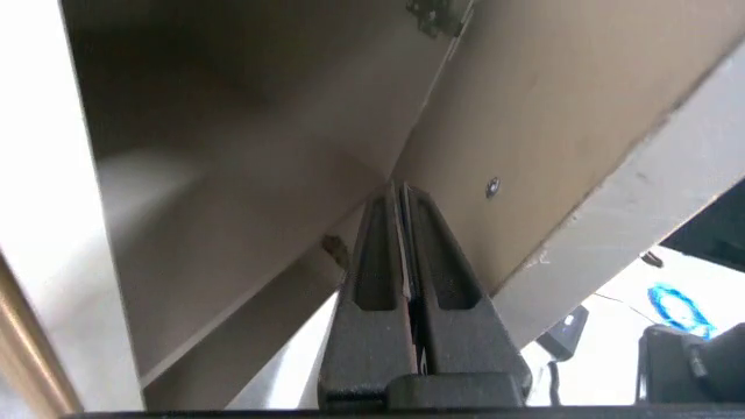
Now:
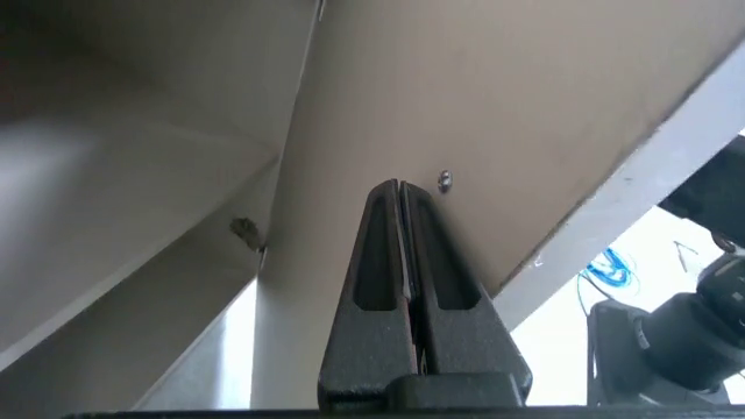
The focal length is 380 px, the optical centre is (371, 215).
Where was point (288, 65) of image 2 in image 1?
[410, 103]
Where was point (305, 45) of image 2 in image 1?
[431, 86]
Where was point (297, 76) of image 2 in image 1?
[418, 113]
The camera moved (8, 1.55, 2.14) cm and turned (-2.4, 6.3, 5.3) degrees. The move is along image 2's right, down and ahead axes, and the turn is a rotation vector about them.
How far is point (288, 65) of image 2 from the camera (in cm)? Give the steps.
Same point in image 1: (410, 103)
Lens distortion: small
With the camera's turn undone = (410, 103) rotated by (2.4, -6.3, -5.3) degrees = (357, 85)
Disparity in x = 357 - 288 = 69 px
Pixels from centre = 357 - 371 = -14 px
Depth = (focal length * move right - pixels from centre * move ahead) / disparity = (380 * 8 - (-14) * 2.14) / 69 = (3040 - (-29.96)) / 69 = 3069.96 / 69 = 44.5 cm
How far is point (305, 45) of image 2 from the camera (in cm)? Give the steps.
Same point in image 1: (431, 86)
Lens distortion: small
With the camera's turn undone = (431, 86) rotated by (2.4, -6.3, -5.3) degrees = (376, 66)
Disparity in x = 376 - 305 = 71 px
Pixels from centre = 376 - 371 = 5 px
Depth = (focal length * move right - pixels from centre * move ahead) / disparity = (380 * 8 - 5 * 2.14) / 71 = (3040 - 10.7) / 71 = 3029.3 / 71 = 42.7 cm
